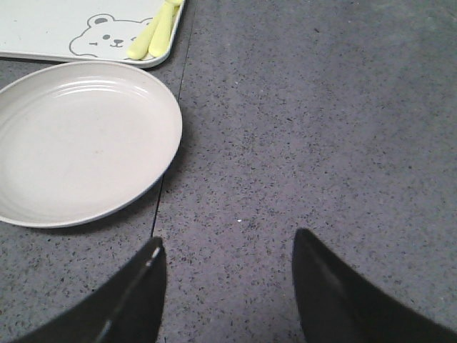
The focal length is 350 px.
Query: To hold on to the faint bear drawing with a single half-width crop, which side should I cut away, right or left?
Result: right
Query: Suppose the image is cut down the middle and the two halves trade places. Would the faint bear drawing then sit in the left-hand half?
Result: no
